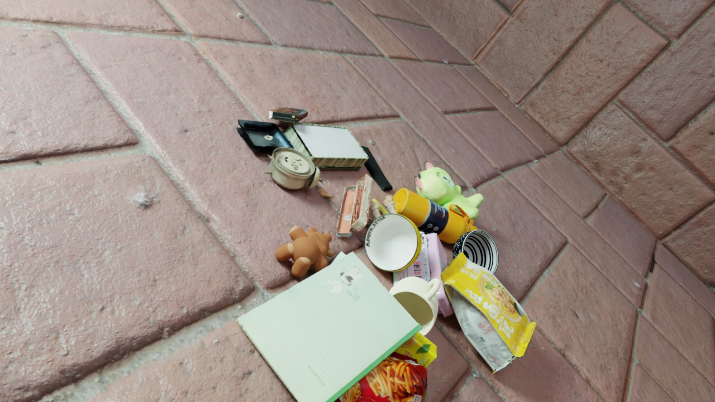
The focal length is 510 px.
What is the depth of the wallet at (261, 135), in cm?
111.6
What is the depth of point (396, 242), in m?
1.02
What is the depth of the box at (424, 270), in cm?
109.2
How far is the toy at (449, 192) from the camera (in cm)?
136.2
